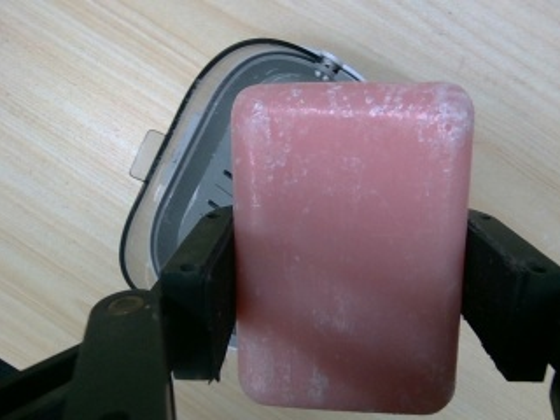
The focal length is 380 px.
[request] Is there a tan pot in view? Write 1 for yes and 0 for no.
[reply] 0
